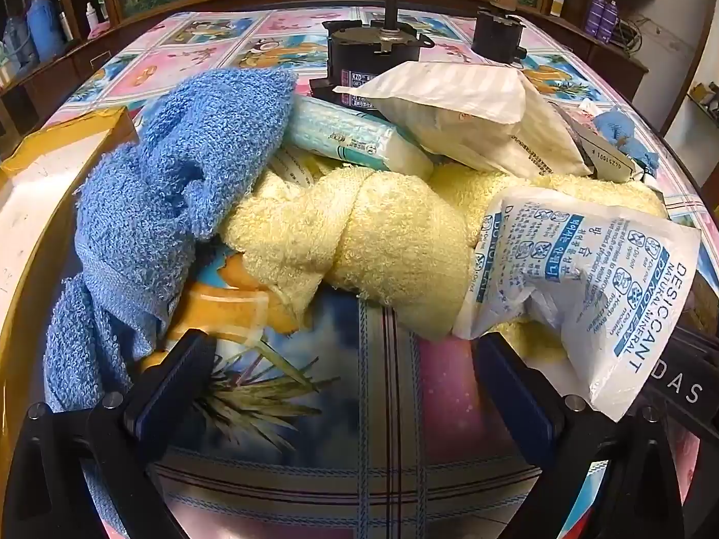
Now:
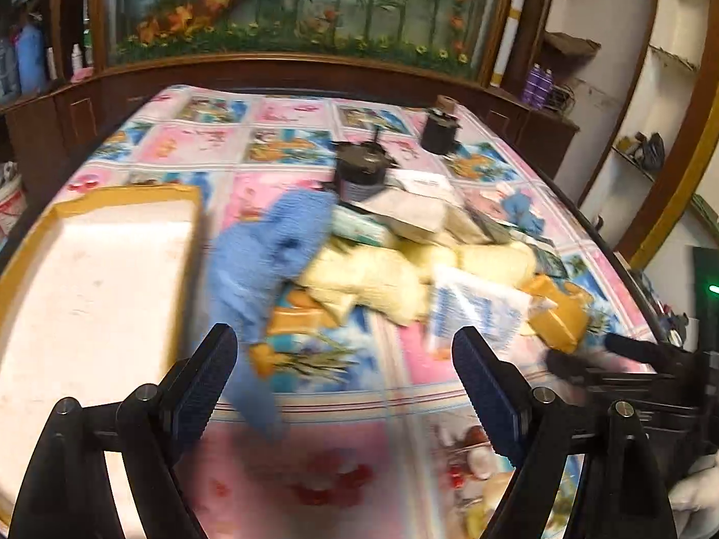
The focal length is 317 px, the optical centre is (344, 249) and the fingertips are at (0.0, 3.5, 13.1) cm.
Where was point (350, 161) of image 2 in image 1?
[354, 39]
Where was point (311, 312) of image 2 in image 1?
[253, 297]
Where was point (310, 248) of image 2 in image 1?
[225, 177]
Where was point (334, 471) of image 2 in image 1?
out of view
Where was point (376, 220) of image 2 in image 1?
[379, 112]
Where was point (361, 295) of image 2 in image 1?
[333, 272]
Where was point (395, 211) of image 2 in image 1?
[420, 91]
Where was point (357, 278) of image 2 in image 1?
[326, 234]
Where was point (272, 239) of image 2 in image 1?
[156, 166]
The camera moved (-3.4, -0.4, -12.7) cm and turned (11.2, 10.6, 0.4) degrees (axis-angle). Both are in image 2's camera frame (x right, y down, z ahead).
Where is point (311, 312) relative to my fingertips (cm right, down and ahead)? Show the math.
Same point in image 1: (253, 297)
Lens distortion: small
With the camera's turn undone = (253, 297) rotated by (-11.2, -10.6, -0.4) degrees = (179, 371)
Disparity in x = 179 − 311 = -132 px
Pixels from centre = 179 − 344 = -165 px
Depth = (focal length × move right − pixels from centre × move ahead) ÷ disparity = (317 × (-3.4) − (-165) × (-12.7)) ÷ (-132) = (-1077.8 − 2095.5) ÷ (-132) = -3173.3 ÷ (-132) = 24.0 cm
Right of the camera = (x − centre x) × depth ÷ focal length = (311 − 344) × 24.0 ÷ 317 = -2.5 cm
Down from the camera = (y − centre y) × depth ÷ focal length = (312 − 249) × 24.0 ÷ 317 = 4.8 cm
Offset = (right, down, depth) − fingertips = (-2.5, 4.8, 24.0) − (0.0, 3.5, 13.1) = (-2.5, 1.3, 10.9) cm
Between the fingers? no
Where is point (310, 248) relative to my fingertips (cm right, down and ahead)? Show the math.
Same point in image 1: (225, 177)
Lens distortion: small
With the camera's turn undone = (225, 177) rotated by (-11.2, -10.6, -0.4) degrees = (156, 238)
Disparity in x = 156 − 310 = -154 px
Pixels from centre = 156 − 344 = -188 px
Depth = (focal length × move right − pixels from centre × move ahead) ÷ disparity = (317 × (-3.4) − (-188) × (-12.7)) ÷ (-154) = (-1077.8 − 2387.6) ÷ (-154) = -3465.4 ÷ (-154) = 22.5 cm
Right of the camera = (x − centre x) × depth ÷ focal length = (310 − 344) × 22.5 ÷ 317 = -2.4 cm
Down from the camera = (y − centre y) × depth ÷ focal length = (248 − 249) × 22.5 ÷ 317 = -0.1 cm
Offset = (right, down, depth) − fingertips = (-2.4, -0.1, 22.5) − (0.0, 3.5, 13.1) = (-2.4, -3.6, 9.4) cm
Between the fingers? no
